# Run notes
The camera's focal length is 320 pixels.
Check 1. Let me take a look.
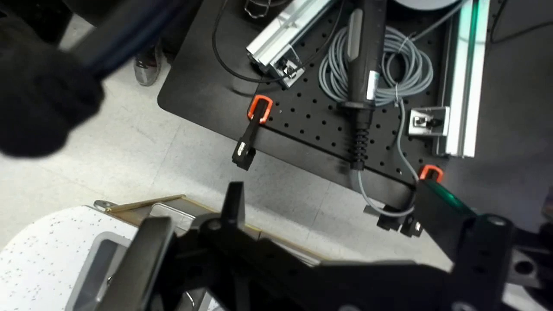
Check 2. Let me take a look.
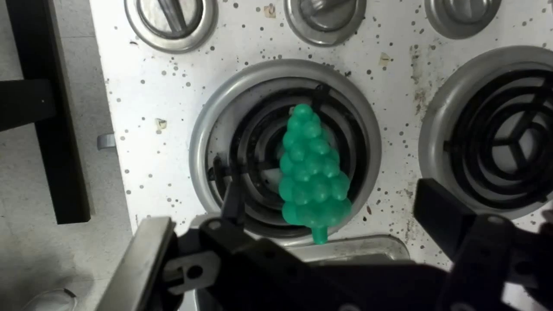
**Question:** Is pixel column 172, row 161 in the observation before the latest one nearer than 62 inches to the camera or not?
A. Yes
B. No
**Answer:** A

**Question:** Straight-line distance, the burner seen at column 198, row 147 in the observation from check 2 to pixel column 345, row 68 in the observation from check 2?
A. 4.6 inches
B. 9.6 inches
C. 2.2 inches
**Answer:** A

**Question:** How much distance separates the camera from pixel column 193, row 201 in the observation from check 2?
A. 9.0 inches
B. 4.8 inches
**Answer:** A

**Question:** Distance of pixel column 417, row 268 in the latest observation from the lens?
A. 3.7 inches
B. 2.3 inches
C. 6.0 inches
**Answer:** A

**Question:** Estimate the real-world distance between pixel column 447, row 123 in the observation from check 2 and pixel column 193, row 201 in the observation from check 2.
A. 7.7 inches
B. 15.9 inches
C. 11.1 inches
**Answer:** A

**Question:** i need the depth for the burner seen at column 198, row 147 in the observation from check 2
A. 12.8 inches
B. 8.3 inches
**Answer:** B

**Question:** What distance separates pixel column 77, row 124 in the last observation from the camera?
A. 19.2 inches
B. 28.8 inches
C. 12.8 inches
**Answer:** B

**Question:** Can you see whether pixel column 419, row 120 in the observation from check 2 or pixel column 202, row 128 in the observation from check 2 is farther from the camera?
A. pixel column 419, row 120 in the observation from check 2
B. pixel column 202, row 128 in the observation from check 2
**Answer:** A

